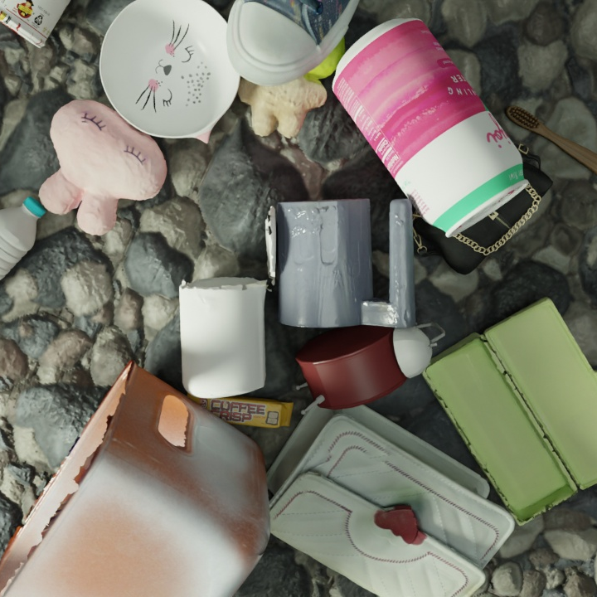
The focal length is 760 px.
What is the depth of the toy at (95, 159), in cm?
65.2
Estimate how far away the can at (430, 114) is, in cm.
61.3
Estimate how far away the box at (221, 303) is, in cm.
66.5
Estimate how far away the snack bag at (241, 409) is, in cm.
70.7
